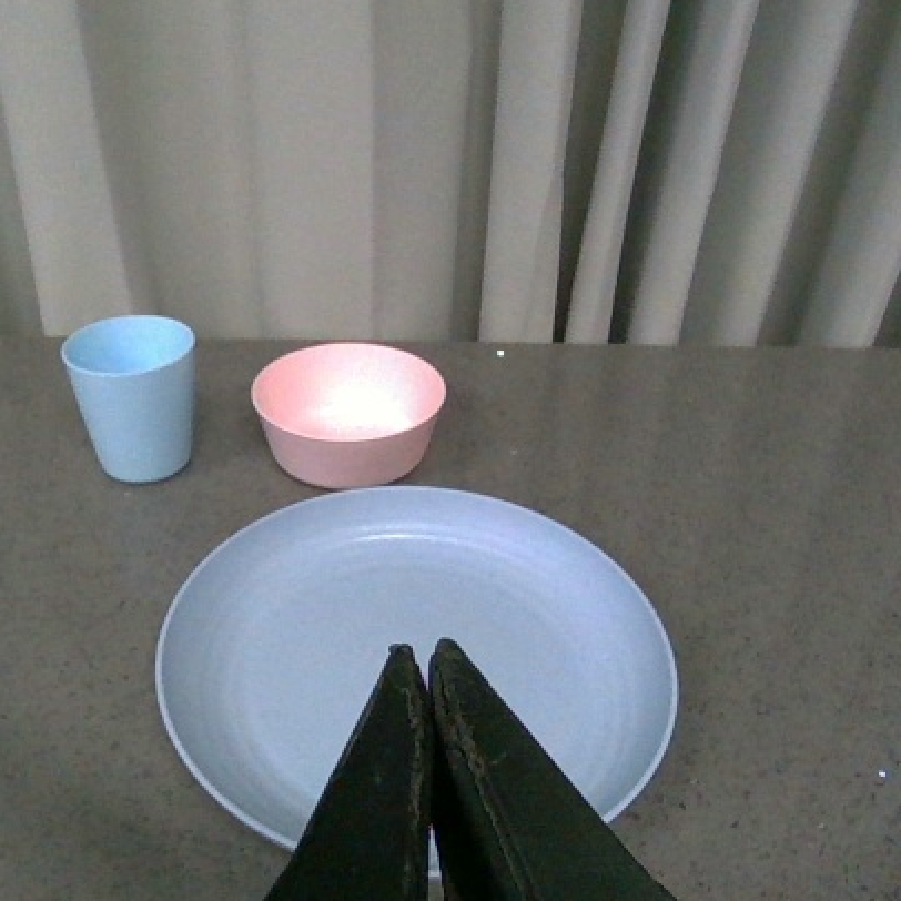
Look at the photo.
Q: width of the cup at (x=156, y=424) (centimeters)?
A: 7 cm
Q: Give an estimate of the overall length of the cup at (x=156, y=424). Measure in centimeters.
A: 10 cm
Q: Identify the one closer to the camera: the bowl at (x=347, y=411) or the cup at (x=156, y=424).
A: the cup
